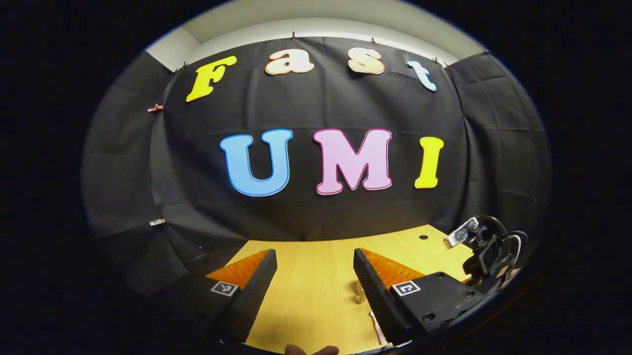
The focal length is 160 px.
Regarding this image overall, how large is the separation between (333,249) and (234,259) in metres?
0.472

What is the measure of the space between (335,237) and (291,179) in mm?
408

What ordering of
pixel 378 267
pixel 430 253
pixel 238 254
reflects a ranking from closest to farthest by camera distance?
pixel 378 267
pixel 430 253
pixel 238 254

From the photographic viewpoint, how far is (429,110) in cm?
59.5

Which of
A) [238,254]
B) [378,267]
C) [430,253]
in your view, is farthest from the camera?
[238,254]

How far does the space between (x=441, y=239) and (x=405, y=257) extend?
280 millimetres

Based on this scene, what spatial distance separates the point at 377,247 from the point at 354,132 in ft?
2.015

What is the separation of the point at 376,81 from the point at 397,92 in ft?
0.401

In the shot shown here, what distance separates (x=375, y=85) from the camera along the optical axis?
589 millimetres

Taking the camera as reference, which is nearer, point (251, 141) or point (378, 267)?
point (378, 267)

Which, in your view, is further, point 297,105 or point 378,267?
point 297,105

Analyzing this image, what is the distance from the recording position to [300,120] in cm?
63.2

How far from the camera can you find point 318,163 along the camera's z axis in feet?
2.234

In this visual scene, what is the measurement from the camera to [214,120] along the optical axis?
23.72 inches

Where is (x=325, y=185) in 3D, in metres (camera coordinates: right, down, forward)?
(0.041, 0.016, 0.703)

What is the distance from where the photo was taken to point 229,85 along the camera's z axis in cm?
56.2

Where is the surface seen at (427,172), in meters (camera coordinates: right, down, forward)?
(0.583, -0.058, 0.675)

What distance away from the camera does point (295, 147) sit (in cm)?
66.6

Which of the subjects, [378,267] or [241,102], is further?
[241,102]

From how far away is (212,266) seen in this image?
0.562 meters

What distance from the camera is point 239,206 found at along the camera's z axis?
2.339ft

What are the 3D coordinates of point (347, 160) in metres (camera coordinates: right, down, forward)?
(0.140, -0.108, 0.679)

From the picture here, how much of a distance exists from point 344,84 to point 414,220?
87.2cm
